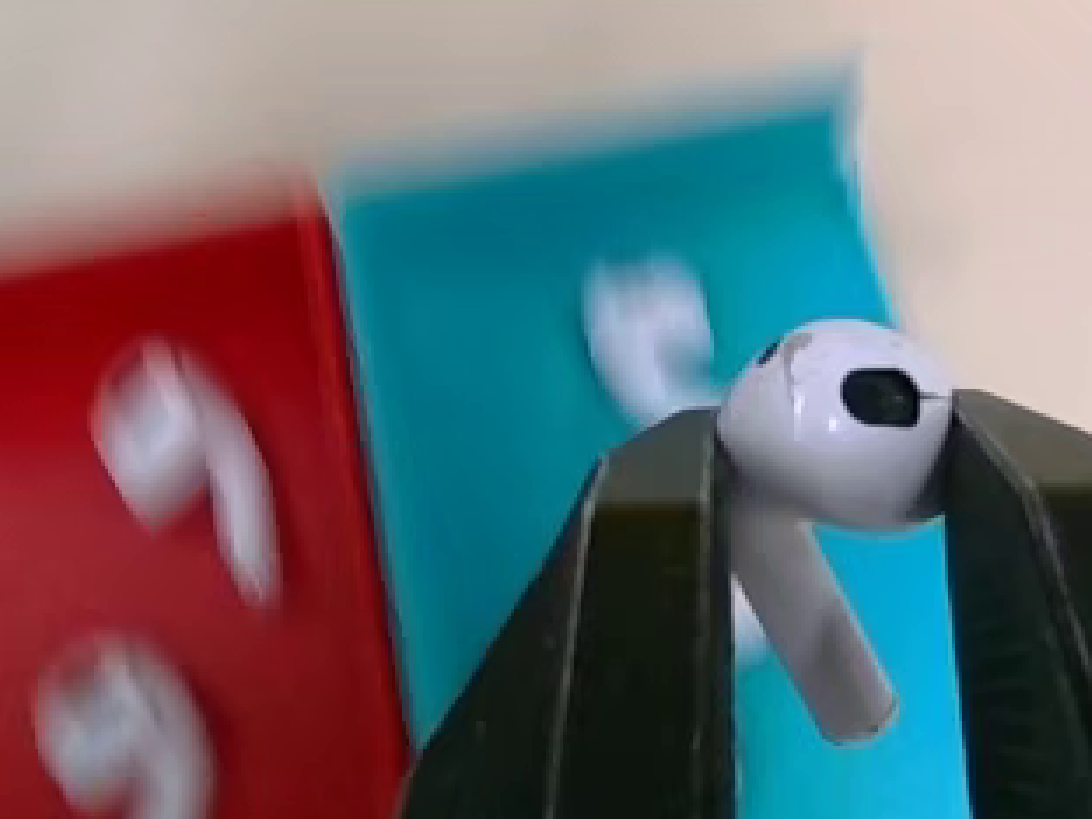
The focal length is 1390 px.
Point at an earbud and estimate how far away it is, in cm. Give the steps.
Position in the image: (117, 719)
Endpoints: (92, 814), (208, 748)
Apparent size = sqrt((208 - 92)**2 + (814 - 748)**2) = 133 px
Actual size ~ 1.8 cm
Distance from the camera = focal length * actual size / apparent size = 1390 * 1.8 / 133 = 18.8 cm
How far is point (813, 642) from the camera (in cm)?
11.0
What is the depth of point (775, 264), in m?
0.211
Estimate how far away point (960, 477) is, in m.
0.093
